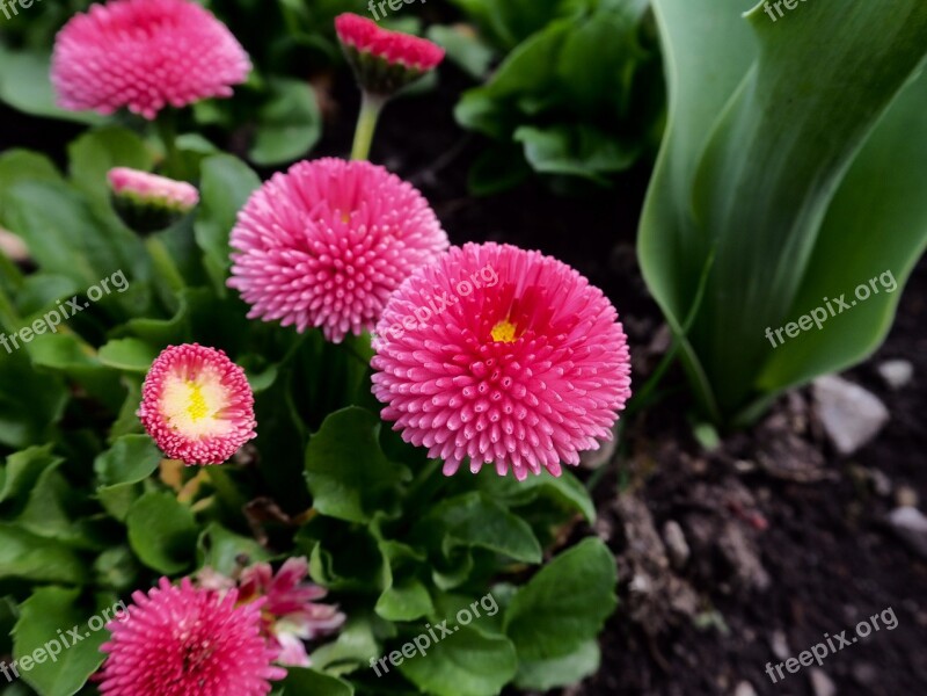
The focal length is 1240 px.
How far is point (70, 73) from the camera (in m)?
0.259
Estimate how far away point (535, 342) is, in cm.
20.5
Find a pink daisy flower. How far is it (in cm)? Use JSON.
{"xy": [502, 362], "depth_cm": 20.5}
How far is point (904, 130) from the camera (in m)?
0.263
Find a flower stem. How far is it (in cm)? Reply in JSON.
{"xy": [169, 143], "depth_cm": 27.0}
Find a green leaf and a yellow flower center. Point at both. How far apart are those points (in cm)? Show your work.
Green leaf: at (221, 210), depth ≈ 26.4 cm
Yellow flower center: at (196, 404), depth ≈ 20.8 cm
Difference across the image ≈ 3.9 cm
Depth difference = 26.4 - 20.8 = 5.6 cm
Total distance = √(difference across the image² + depth difference²) = √(3.9² + 5.6²) = 6.8 cm
